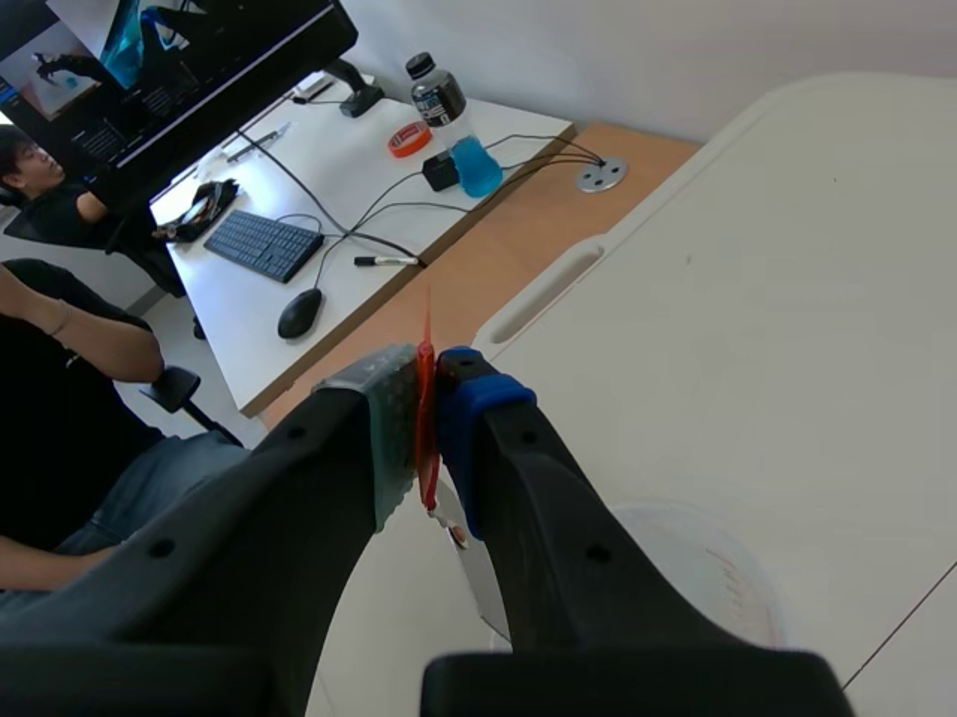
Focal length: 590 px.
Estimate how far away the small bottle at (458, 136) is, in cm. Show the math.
Actual size ≈ 23.3 cm
Endpoints: (417, 55), (488, 195)
Size in the image = √((488 - 417)² + (195 - 55)²) = 157 px
Depth = focal length · actual size / size in the image = 590 · 23.3 / 157 = 87.6 cm
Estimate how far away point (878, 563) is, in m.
0.234
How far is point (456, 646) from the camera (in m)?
0.288
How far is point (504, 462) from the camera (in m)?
0.087
